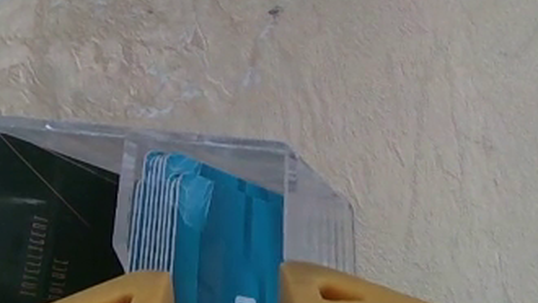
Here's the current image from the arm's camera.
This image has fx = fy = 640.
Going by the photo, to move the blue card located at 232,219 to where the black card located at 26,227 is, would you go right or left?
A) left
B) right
A) left
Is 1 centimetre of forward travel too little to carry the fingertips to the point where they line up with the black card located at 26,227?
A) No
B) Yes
B) Yes
